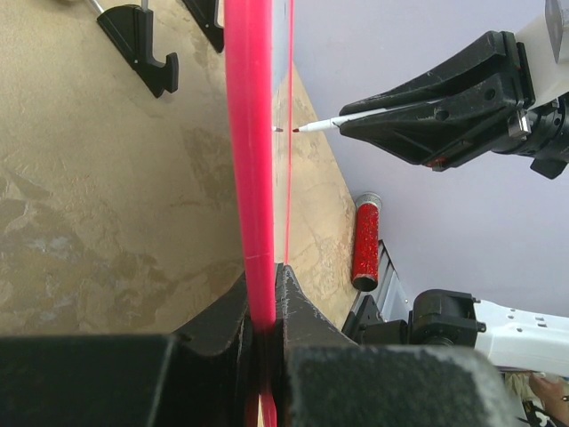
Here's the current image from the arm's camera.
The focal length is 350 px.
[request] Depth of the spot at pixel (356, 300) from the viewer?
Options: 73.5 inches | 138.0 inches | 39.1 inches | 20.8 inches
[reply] 20.8 inches
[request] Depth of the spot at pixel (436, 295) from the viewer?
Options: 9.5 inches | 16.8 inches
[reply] 16.8 inches
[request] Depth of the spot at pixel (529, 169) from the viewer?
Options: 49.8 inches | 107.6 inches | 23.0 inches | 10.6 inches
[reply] 23.0 inches
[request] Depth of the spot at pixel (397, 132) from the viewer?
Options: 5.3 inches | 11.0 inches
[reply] 11.0 inches
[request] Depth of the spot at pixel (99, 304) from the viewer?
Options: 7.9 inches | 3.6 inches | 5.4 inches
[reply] 7.9 inches
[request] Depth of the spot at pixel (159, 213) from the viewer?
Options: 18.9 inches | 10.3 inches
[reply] 10.3 inches
